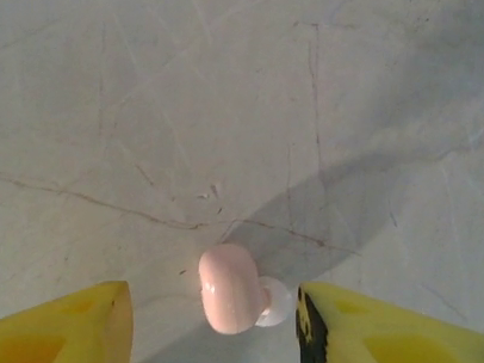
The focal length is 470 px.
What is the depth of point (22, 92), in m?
0.101
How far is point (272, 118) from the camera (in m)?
0.118
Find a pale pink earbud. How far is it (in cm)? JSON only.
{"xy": [240, 300], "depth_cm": 11.2}
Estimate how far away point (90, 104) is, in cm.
10.6
